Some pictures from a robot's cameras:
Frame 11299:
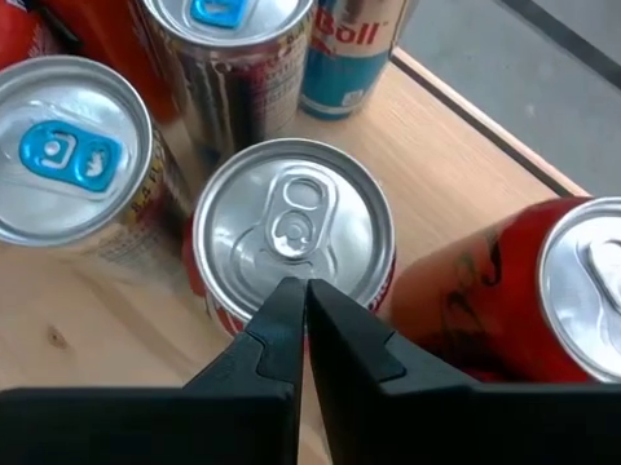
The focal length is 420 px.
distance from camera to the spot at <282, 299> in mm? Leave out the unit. 90
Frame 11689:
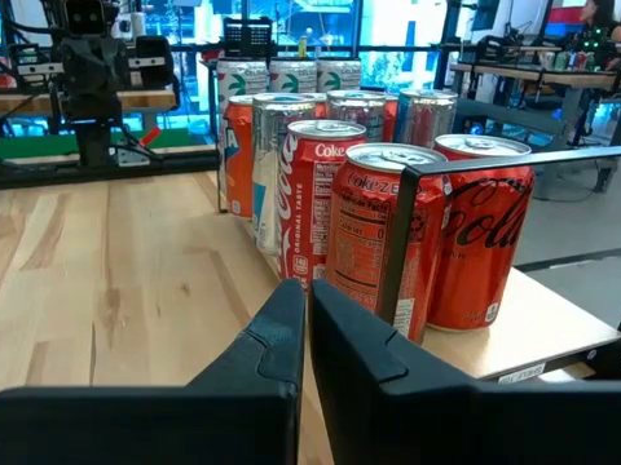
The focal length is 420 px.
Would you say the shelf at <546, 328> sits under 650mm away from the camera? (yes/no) Yes
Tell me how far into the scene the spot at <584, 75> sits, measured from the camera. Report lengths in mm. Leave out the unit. 2736
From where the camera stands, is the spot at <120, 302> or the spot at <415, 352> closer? spot at <415, 352>
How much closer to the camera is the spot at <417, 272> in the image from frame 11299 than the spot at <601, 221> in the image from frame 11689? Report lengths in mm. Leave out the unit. 2377
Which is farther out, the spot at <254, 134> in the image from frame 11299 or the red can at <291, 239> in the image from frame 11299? spot at <254, 134> in the image from frame 11299
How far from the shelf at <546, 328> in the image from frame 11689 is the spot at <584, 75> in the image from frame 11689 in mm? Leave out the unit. 3041
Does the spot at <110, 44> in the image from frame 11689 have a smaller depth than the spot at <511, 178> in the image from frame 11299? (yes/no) No
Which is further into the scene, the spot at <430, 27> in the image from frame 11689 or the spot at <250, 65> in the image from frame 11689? spot at <430, 27> in the image from frame 11689
